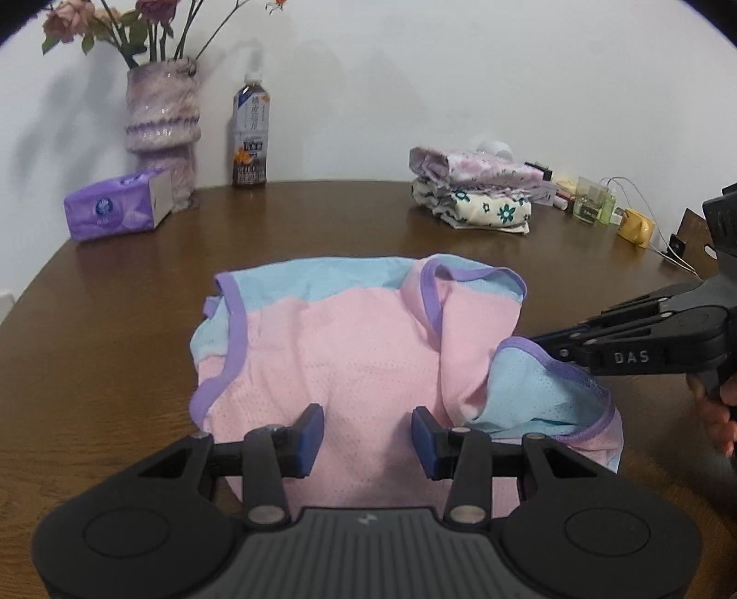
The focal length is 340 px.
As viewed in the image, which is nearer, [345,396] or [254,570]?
[254,570]

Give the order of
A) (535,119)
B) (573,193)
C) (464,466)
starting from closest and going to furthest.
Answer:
(464,466) < (535,119) < (573,193)

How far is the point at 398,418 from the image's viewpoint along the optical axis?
169 millimetres

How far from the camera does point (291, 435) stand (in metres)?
0.106

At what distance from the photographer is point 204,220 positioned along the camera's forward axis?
39.3cm

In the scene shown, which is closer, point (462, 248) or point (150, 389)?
point (150, 389)

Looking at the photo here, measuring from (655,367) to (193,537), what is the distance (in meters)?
0.193

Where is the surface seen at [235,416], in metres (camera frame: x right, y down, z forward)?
(-0.063, 0.039, 0.151)

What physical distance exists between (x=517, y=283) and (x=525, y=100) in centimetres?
67.4

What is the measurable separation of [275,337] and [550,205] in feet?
2.733

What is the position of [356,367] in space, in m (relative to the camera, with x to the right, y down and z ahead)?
(-0.007, 0.019, 0.190)

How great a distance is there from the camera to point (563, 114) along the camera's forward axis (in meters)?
0.675

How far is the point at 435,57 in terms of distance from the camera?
0.525m

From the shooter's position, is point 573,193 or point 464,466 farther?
point 573,193

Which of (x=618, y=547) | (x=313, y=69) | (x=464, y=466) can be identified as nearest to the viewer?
(x=618, y=547)

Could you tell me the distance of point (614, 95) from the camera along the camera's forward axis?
65.6 cm

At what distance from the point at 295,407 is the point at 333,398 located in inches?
0.77

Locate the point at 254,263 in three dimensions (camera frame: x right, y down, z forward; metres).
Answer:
(-0.107, -0.066, 0.306)

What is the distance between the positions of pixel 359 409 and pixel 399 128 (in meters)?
0.638

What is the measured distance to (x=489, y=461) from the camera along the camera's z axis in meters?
0.082

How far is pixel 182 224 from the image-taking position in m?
0.379

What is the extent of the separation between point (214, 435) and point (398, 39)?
72.1cm

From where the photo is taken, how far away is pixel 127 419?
152 millimetres
